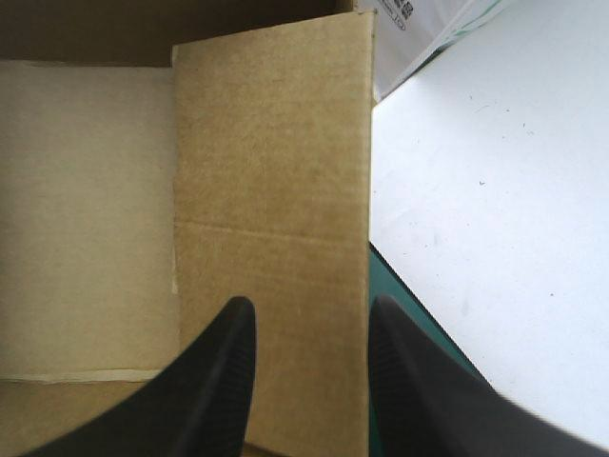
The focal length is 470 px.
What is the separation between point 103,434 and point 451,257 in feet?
1.136

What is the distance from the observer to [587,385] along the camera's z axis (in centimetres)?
35.1

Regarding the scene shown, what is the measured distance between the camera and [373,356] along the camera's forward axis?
0.113m

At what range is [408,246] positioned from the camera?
1.260ft

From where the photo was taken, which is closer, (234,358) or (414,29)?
(234,358)

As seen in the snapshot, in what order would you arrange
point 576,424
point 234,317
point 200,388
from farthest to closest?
point 576,424
point 234,317
point 200,388

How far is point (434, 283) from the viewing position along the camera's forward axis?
37.8 centimetres

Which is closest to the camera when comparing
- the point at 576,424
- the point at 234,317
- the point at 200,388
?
the point at 200,388

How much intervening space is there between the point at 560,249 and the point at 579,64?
0.147 m

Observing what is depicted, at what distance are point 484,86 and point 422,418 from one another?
1.195 feet

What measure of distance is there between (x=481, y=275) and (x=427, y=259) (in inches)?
1.66

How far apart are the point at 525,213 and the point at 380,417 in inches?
12.29

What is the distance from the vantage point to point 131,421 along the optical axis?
0.068m

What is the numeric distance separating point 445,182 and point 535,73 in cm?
11.1

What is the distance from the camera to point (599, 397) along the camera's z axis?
0.349 metres

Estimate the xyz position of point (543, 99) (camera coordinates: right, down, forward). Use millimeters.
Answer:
(192, -86, 379)

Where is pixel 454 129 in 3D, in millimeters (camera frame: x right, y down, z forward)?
(124, -63, 388)

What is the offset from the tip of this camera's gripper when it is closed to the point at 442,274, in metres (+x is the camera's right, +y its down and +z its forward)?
(0.110, 0.022, 0.255)

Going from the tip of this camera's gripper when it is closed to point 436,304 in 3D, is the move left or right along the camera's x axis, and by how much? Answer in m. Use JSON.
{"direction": "right", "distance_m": 0.104}

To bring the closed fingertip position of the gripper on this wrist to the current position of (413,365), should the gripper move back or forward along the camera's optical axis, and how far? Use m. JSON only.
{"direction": "back", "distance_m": 0.037}

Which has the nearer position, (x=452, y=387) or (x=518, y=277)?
(x=452, y=387)

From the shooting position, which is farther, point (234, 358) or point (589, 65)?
point (589, 65)

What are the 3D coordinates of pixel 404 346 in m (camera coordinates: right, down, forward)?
(0.020, 0.027, 0.092)

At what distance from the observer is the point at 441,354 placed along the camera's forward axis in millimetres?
89

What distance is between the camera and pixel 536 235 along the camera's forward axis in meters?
0.371

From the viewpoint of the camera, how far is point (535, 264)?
1.206 feet

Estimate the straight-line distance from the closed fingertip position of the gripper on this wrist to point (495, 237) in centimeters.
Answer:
29.5
